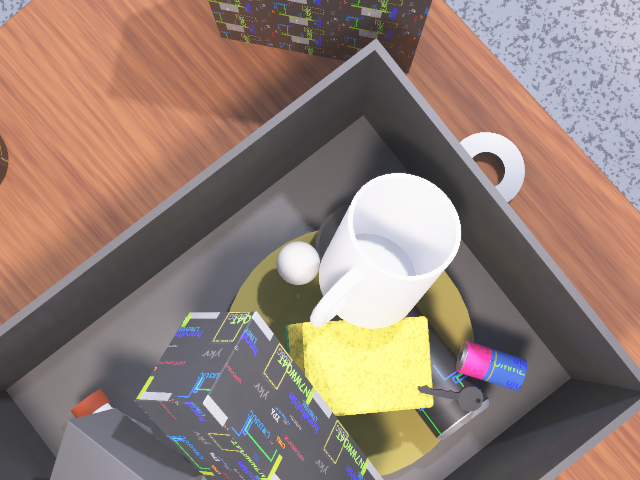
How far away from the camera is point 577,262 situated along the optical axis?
91.9 centimetres

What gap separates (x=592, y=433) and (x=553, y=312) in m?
0.115

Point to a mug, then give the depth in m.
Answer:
[394,241], 0.815 m

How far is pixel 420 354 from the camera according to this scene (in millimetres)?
812

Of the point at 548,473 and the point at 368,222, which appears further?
the point at 368,222

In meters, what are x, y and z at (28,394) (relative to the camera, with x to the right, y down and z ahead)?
(-0.250, 0.132, 0.909)

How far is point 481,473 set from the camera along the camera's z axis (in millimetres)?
820

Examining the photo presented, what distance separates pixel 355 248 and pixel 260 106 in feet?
0.902

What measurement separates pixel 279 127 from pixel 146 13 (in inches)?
11.06

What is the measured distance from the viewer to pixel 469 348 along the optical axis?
2.717 ft

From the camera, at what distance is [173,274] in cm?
91.7

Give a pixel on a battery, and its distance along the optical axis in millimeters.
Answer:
(491, 365), 827 millimeters

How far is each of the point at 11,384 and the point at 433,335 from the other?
36.1 centimetres

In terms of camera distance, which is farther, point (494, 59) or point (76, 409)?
point (494, 59)

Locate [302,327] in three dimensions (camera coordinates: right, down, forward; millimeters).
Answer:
(-13, 64, 774)

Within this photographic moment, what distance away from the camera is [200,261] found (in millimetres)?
918

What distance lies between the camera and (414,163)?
0.869 meters

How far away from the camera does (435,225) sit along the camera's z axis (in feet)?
2.470
